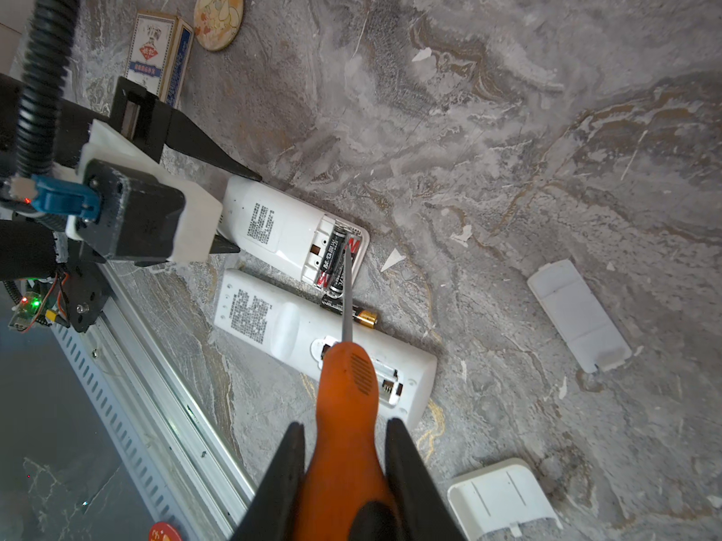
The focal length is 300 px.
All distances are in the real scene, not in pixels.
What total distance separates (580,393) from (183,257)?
22.9cm

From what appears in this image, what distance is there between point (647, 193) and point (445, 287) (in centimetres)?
11.5

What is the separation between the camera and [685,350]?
6.79 inches

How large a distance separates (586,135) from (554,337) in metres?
0.111

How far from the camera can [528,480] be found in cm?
19.2

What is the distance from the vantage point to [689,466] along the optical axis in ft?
0.570

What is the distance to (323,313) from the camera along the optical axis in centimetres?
22.1

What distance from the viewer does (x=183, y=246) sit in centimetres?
13.4

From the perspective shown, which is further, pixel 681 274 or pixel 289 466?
pixel 681 274

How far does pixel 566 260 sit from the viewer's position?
0.183 meters

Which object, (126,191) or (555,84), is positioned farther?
(555,84)

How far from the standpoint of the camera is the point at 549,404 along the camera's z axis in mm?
192

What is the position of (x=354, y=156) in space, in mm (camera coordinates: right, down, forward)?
(-6, -80, 225)

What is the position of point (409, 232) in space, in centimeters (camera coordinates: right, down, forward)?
(3.3, -2.5, 21.5)

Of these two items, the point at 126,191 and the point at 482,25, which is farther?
the point at 482,25

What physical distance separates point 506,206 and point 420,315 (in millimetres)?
86

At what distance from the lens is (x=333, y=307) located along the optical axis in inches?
9.13

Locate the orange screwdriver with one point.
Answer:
(344, 374)
